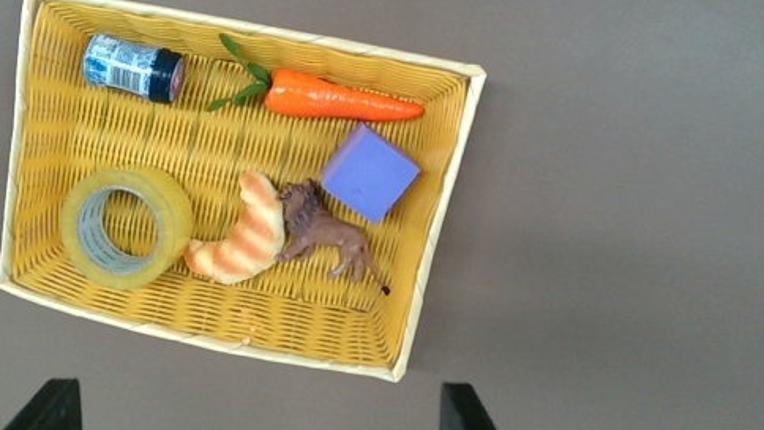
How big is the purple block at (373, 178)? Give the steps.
True size ≈ 6.6 cm
Edge pixels: (338, 151), (398, 198)
Apparent size = √((398 − 338)² + (198 − 151)²) = 76 px
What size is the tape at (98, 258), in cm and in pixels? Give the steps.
True size ≈ 11.9 cm
Edge pixels: (62, 228), (191, 228)
Apparent size = 191 − 62 = 129 px
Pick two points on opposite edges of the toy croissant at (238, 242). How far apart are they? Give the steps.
True size ≈ 10.3 cm
Edge pixels: (213, 277), (277, 192)
Apparent size = √((277 − 213)² + (277 − 192)²) = 106 px
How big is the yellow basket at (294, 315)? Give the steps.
True size ≈ 38.7 cm
Edge pixels: (13, 147), (440, 224)
Apparent size = √((440 − 13)² + (224 − 147)²) = 434 px
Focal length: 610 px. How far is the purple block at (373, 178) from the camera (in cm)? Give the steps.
Distance = focal length × true size / apparent size = 610 × 6.6 / 76 = 53.0 cm
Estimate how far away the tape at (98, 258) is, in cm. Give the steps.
Distance = focal length × true size / apparent size = 610 × 11.9 / 129 = 56.3 cm
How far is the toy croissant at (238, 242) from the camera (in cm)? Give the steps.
Distance = focal length × true size / apparent size = 610 × 10.3 / 106 = 59.3 cm
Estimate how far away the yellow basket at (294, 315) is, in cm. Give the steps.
Distance = focal length × true size / apparent size = 610 × 38.7 / 434 = 54.4 cm
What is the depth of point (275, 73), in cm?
56.0
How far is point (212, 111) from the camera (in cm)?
58.5
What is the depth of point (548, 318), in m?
0.605
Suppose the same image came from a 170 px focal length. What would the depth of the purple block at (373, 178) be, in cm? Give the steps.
Distance = focal length × true size / apparent size = 170 × 6.6 / 76 = 14.8 cm
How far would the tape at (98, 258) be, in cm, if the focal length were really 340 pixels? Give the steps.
Distance = focal length × true size / apparent size = 340 × 11.9 / 129 = 31.4 cm
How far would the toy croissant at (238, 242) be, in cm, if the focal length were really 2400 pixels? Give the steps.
Distance = focal length × true size / apparent size = 2400 × 10.3 / 106 = 233.2 cm
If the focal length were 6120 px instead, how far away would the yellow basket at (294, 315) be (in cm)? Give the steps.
Distance = focal length × true size / apparent size = 6120 × 38.7 / 434 = 545.7 cm
